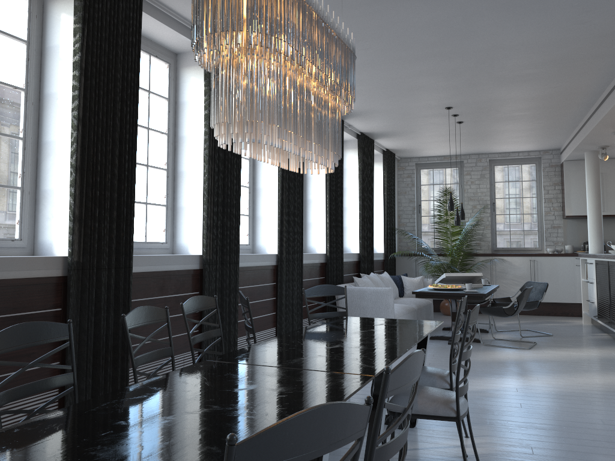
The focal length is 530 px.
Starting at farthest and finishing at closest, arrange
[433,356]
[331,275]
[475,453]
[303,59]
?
[331,275]
[433,356]
[475,453]
[303,59]

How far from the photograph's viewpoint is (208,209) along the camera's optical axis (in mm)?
4953

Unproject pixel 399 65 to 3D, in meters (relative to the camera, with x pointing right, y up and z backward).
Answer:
(1.03, 1.60, -5.93)

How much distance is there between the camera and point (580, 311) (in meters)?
10.1

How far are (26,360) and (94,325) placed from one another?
19.8 inches

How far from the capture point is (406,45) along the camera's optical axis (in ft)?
17.6

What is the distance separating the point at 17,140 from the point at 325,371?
270 cm

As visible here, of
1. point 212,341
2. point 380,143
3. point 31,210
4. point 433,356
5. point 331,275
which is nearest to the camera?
point 31,210

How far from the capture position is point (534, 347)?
691 cm

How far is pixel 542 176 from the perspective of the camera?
10.9m

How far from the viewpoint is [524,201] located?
11.1 m

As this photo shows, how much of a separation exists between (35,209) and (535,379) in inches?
185

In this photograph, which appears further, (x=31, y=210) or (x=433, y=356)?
(x=433, y=356)

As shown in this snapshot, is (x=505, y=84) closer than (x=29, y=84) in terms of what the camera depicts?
No

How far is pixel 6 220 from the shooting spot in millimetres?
3574

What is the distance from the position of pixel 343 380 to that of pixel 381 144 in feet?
27.5

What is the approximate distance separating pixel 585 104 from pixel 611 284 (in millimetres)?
2525

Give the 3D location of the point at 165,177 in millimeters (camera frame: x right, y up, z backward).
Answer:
(-1356, 298, -5080)

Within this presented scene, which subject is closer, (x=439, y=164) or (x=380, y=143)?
(x=380, y=143)

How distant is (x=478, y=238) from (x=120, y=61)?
8931mm

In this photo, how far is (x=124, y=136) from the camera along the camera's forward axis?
13.2 feet

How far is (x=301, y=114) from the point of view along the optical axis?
7.87 feet

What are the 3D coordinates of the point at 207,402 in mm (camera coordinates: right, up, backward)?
(-364, -704, -1936)
